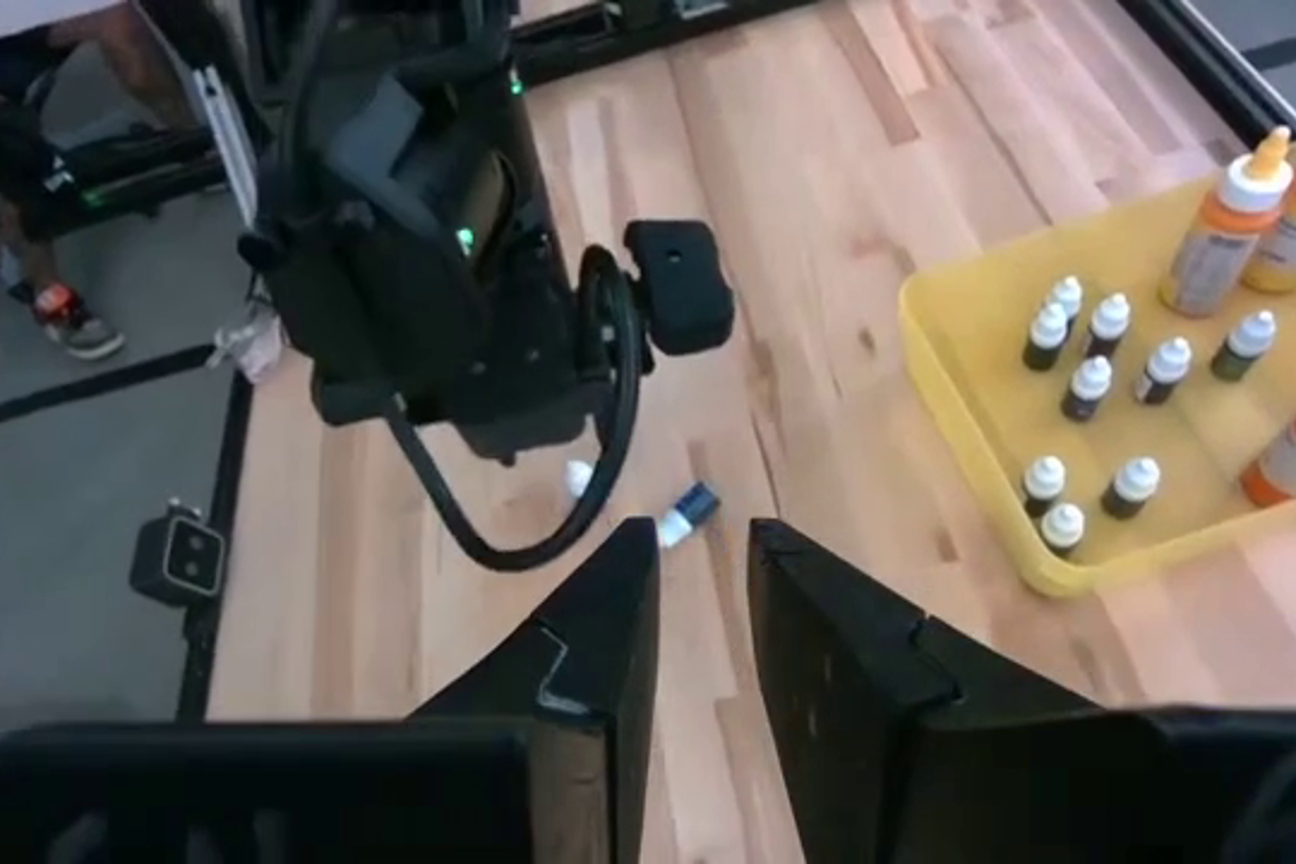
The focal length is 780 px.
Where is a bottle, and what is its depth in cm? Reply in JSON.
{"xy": [1239, 212], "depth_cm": 39.3}
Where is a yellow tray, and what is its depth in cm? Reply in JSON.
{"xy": [968, 301], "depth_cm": 45.6}
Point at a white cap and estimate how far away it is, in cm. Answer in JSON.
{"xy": [1064, 517], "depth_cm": 37.8}
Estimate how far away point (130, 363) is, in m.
1.913
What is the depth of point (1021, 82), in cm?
58.7
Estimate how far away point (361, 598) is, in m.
0.488
